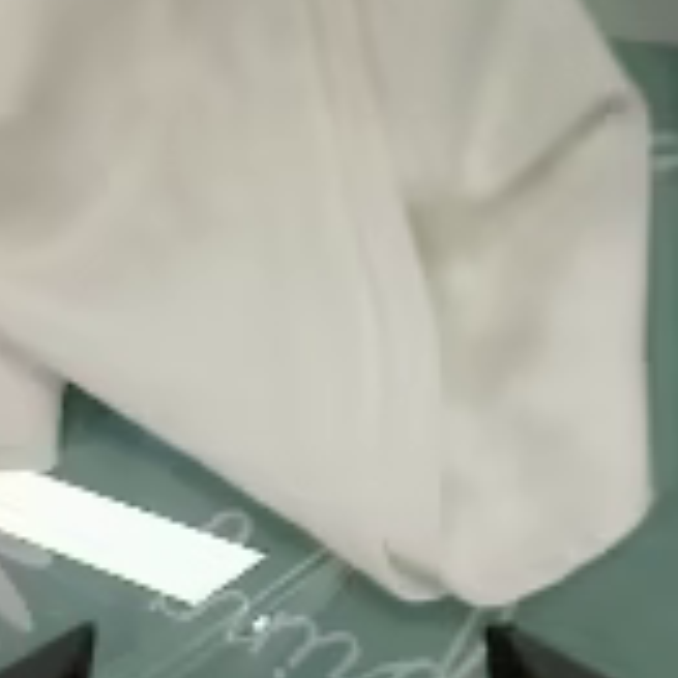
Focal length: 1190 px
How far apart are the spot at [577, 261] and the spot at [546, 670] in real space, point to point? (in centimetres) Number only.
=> 7.7
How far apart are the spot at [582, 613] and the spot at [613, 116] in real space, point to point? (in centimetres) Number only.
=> 9.5
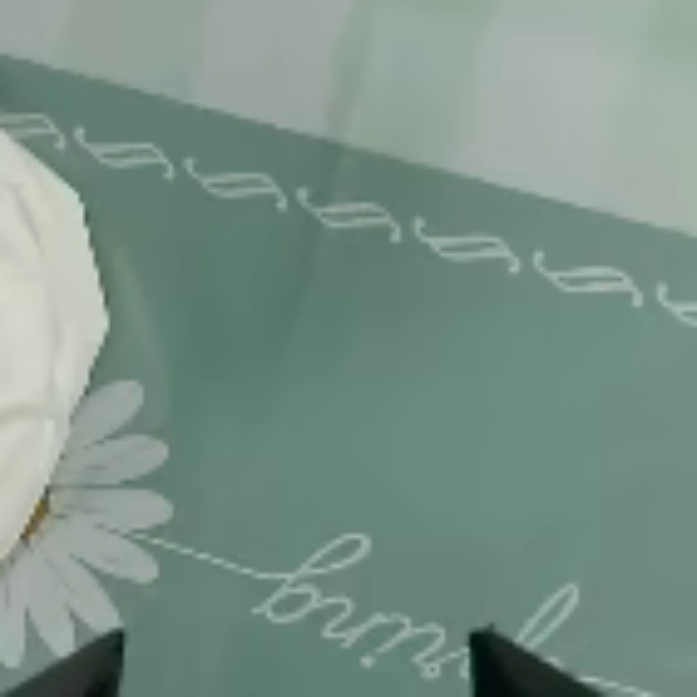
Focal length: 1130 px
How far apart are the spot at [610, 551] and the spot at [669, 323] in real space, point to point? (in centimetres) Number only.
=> 6.9
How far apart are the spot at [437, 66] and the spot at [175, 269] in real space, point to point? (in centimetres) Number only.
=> 9.7
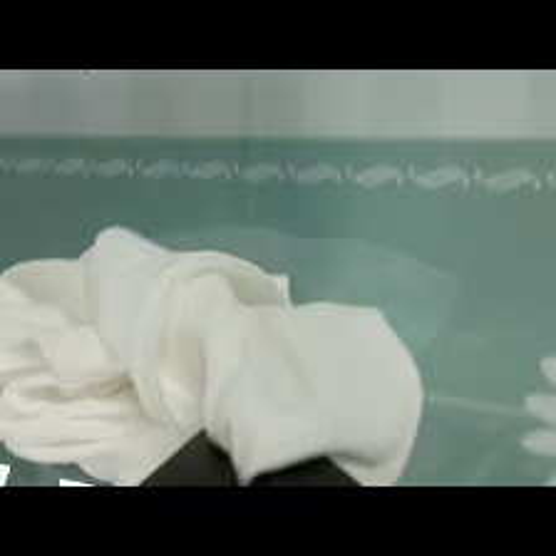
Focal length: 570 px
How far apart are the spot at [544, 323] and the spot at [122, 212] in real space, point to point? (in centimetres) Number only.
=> 26.6
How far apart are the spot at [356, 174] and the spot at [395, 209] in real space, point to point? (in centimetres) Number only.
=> 3.0
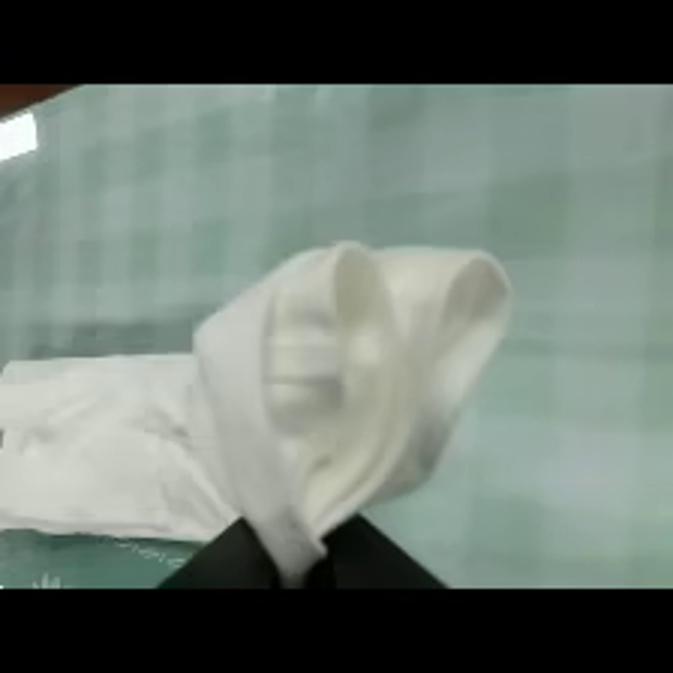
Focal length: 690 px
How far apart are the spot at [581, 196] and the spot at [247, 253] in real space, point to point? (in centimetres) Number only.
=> 21.6
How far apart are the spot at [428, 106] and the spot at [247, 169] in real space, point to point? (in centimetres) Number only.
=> 13.7
